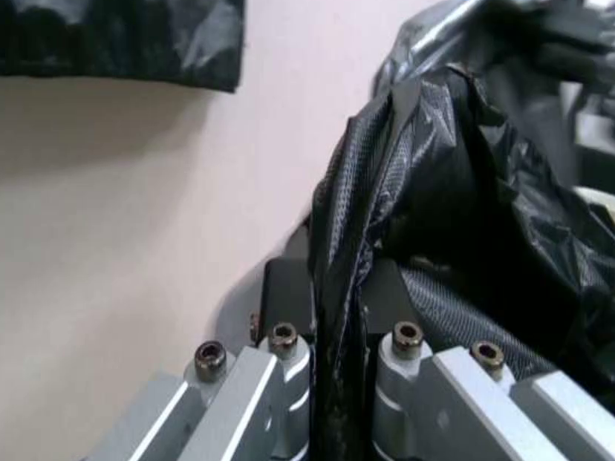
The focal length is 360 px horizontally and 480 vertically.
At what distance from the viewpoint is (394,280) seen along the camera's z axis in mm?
118

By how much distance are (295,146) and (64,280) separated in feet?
0.991

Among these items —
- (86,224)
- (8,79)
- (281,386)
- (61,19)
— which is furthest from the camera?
(86,224)

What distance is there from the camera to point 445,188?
5.90 inches

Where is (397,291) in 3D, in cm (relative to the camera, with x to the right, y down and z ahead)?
(2.8, 1.4, 11.4)

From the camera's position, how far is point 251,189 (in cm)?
46.9

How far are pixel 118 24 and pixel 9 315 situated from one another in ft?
0.733

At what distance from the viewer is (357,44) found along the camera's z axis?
53.2 cm

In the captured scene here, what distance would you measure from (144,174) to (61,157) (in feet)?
0.251

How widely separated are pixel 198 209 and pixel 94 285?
126mm

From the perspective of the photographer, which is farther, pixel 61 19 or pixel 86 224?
pixel 86 224

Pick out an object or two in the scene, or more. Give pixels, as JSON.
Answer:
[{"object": "trash bag", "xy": [469, 200]}]

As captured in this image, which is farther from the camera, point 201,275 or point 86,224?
point 201,275

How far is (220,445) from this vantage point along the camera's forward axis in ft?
0.220

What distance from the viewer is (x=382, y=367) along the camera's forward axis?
95mm

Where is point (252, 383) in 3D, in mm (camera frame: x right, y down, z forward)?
(-13, 26, 80)

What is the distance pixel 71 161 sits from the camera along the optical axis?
1.020ft

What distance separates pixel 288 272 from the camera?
122mm
